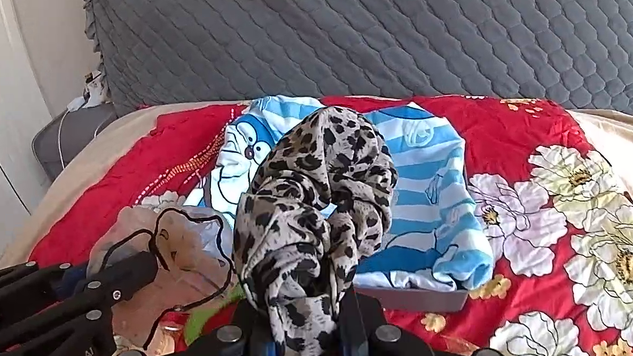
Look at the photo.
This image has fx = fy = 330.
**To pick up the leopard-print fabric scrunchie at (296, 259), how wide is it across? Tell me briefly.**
Best guess: 4.0 centimeters.

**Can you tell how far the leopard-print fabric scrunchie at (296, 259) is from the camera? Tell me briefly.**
Depth: 8.5 centimeters.

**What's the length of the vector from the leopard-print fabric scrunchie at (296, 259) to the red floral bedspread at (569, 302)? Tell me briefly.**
Looks like 29.1 centimeters.

